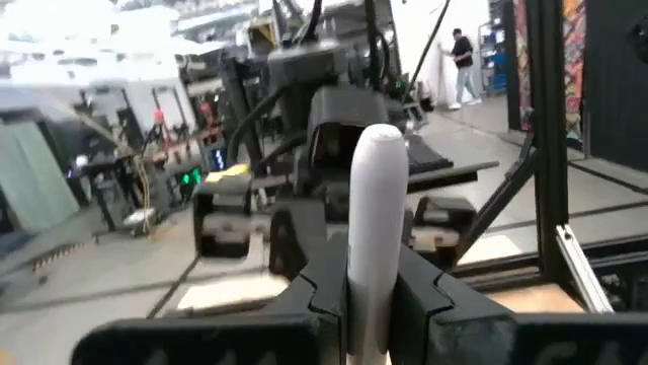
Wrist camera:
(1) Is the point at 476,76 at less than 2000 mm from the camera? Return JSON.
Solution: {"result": false}
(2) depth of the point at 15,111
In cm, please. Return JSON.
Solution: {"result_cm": 441.8}
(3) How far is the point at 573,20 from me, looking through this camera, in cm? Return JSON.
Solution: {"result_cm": 289.8}
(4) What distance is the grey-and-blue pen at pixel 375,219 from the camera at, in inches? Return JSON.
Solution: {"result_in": 2.7}
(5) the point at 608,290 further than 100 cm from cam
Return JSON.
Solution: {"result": false}
